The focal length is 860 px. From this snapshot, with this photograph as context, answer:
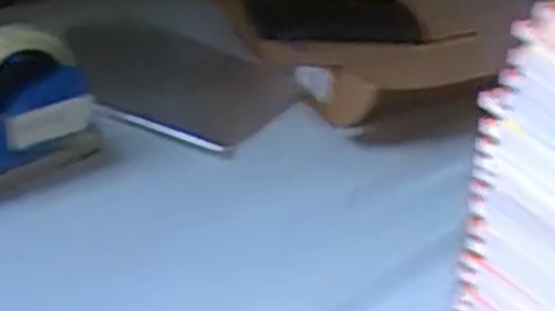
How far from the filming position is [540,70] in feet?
1.340

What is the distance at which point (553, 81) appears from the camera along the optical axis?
405 mm

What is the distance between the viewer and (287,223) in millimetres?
738

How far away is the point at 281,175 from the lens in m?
0.781

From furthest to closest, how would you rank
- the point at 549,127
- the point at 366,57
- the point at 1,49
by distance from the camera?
the point at 366,57 → the point at 1,49 → the point at 549,127

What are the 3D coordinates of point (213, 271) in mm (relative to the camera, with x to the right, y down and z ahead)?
(-51, 92, 695)

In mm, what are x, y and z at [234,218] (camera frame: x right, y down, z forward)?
(-36, 53, 733)

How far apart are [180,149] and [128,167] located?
0.049 meters

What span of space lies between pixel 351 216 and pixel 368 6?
278mm

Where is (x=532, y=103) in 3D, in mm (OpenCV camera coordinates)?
(126, -25, 420)

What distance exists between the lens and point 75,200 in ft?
2.313

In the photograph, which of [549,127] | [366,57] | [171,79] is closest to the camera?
[549,127]

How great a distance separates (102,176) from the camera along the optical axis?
2.419 ft

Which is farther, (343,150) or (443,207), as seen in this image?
(343,150)

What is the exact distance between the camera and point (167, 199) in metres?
0.739

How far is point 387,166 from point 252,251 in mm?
153

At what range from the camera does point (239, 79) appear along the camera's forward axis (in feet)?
2.974

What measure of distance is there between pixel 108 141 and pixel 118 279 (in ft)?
0.482

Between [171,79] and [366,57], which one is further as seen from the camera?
[171,79]

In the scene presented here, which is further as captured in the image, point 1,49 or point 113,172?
point 113,172

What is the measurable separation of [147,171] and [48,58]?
129 millimetres

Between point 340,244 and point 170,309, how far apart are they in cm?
14.6

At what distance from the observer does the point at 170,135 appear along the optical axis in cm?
77.8
